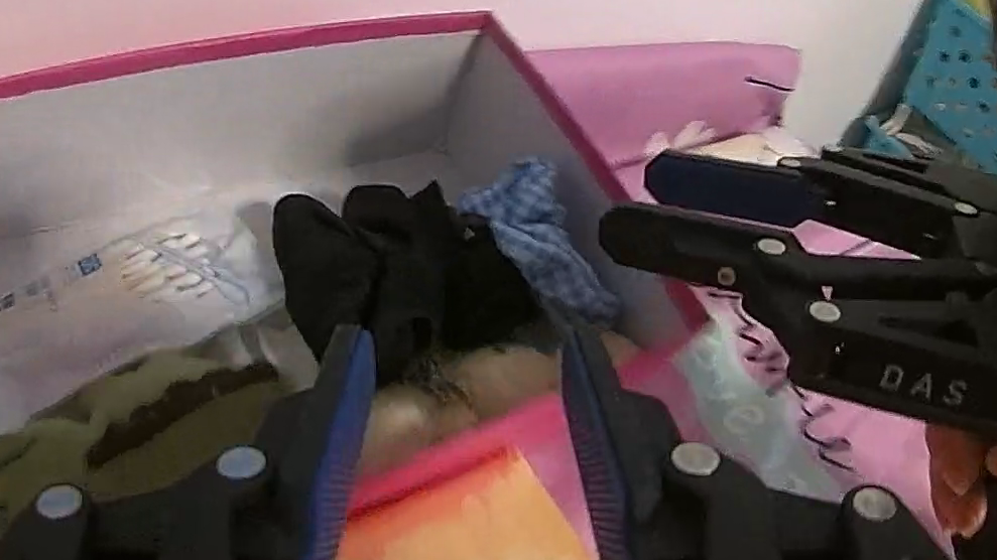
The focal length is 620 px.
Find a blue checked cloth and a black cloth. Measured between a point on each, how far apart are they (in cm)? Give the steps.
Blue checked cloth: pixel (522, 208), depth: about 23.8 cm
Black cloth: pixel (404, 268), depth: about 22.6 cm
Offset in the image plane: about 4.9 cm
Depth offset = 23.8 - 22.6 = 1.2 cm
Straight-line distance = sqrt(offset in the image plane^2 + depth offset^2) = sqrt(4.9^2 + 1.2^2) = 5.0 cm
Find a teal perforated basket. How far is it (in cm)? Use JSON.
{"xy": [959, 91], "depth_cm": 61.3}
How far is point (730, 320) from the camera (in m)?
0.312
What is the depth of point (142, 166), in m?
0.249
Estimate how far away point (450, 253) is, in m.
0.240
